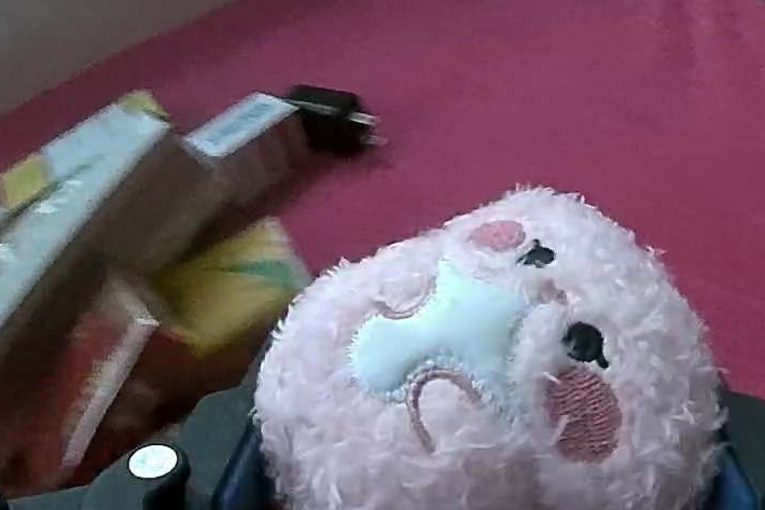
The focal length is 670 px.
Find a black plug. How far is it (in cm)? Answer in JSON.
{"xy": [334, 106], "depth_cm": 34.0}
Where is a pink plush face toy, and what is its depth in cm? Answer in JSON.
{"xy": [490, 386], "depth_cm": 7.9}
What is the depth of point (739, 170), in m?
0.288
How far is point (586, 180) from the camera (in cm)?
30.3
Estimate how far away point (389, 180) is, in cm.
32.9
